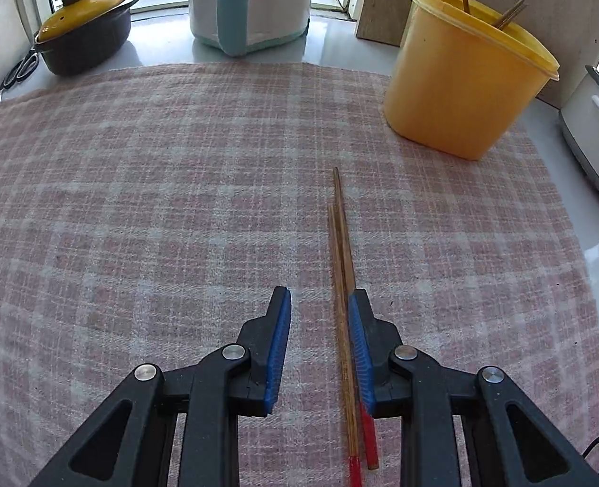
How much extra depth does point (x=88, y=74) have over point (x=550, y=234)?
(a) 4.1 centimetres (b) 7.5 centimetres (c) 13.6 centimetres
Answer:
a
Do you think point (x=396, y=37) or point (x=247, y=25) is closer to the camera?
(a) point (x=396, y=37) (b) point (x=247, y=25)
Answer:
b
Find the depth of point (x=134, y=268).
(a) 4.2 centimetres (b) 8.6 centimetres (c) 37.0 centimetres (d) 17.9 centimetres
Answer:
d
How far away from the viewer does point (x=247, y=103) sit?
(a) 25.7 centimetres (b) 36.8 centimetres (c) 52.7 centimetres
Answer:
a
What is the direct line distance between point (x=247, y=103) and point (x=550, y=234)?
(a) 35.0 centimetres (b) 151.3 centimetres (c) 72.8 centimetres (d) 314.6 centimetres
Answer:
a
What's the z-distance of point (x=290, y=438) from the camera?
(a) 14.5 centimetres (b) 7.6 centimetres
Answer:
a
